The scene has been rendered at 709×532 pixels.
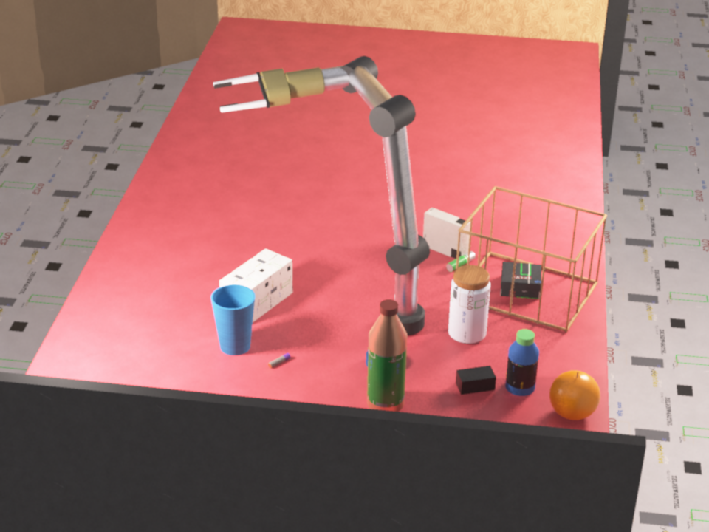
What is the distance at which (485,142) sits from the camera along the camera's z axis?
3081mm

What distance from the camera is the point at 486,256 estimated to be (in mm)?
2475

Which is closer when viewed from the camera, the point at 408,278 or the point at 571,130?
the point at 408,278

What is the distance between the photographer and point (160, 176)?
2.93 m

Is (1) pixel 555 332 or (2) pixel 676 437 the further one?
(2) pixel 676 437

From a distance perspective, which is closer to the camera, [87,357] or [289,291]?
[87,357]

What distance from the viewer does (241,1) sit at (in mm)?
3619

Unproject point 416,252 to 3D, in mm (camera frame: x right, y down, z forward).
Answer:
(108, -24, 2379)

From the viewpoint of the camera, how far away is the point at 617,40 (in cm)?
416.5

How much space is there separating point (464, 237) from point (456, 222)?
3.5 cm

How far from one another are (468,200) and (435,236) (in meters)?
0.21

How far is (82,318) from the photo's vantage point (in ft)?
8.18

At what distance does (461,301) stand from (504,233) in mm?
404

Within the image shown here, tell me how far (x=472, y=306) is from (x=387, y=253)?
17.6 centimetres

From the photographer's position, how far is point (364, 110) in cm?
320.3

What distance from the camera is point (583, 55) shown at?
347.4 centimetres

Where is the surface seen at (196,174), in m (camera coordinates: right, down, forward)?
(-0.344, -0.199, 2.942)
